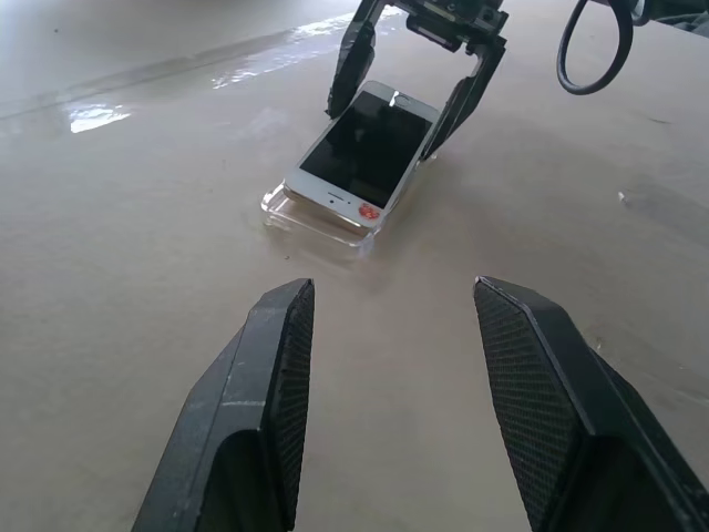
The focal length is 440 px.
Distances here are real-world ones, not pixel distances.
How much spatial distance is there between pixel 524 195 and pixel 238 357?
0.229 m

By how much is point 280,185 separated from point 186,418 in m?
0.181

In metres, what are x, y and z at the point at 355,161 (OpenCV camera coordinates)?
(0.000, -0.057, 0.235)

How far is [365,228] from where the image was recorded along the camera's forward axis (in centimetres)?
21.0

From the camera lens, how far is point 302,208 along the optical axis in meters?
0.221

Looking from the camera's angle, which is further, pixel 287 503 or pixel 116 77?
pixel 116 77

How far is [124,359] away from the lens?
15.2 centimetres

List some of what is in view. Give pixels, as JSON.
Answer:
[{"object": "clear plastic phone case", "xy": [321, 222]}]

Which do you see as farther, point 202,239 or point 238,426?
point 202,239

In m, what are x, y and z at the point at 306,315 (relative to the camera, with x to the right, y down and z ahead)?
(-0.010, 0.010, 0.090)

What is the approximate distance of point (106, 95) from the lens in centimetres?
25.7

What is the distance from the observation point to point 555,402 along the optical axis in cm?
6.4

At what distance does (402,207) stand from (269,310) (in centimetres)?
16.8

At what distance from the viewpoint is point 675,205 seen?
0.896 feet

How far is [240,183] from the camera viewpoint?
22.9cm

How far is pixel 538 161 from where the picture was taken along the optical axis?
0.924 feet

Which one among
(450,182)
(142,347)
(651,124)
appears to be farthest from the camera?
(651,124)

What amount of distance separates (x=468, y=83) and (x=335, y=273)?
13.0 centimetres
